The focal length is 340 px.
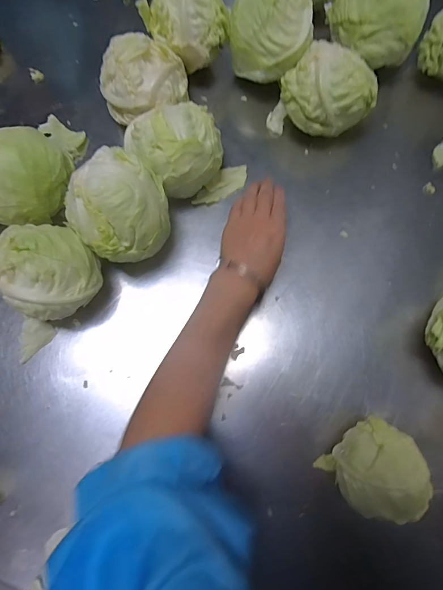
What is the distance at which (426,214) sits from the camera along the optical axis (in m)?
0.476

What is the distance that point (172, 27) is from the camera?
45.3 centimetres

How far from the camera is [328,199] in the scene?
48.6 centimetres

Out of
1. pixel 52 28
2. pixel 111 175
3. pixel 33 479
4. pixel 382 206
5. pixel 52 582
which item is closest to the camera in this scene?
pixel 52 582

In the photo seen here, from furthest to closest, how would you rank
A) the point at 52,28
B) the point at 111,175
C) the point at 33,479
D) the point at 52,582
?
the point at 52,28 > the point at 33,479 > the point at 111,175 > the point at 52,582

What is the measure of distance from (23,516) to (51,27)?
0.711 m

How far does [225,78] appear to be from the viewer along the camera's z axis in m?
0.530

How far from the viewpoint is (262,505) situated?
0.383 m

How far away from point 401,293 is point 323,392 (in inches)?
6.58

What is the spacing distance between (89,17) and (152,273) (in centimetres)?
45.9

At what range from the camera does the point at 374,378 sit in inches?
16.45

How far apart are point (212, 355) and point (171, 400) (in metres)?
0.053

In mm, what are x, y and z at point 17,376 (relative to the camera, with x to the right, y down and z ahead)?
(-252, 101, 415)

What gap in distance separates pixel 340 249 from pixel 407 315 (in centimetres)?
12.0

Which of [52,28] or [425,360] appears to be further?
[52,28]

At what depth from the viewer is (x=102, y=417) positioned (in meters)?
0.408

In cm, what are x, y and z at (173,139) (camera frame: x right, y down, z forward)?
(-5.5, -17.7, 38.4)

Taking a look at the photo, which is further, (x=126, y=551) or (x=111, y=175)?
(x=111, y=175)

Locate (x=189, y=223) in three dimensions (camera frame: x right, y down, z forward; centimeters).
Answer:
(-4.5, -10.0, 47.3)

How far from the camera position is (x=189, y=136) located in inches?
15.44

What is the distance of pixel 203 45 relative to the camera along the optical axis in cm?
46.4

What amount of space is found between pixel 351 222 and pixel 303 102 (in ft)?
0.561

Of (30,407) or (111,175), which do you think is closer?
(111,175)
